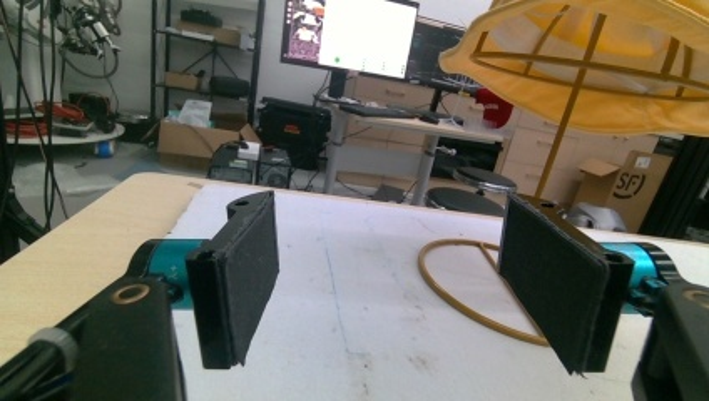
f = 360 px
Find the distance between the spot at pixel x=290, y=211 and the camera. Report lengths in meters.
0.400
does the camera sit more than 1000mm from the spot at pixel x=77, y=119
Yes.
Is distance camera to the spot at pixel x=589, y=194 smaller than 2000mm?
No.
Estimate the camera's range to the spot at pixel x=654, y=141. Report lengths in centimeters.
283.3
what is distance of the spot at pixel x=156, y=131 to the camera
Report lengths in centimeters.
271.3
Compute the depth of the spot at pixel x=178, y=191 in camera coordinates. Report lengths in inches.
16.8
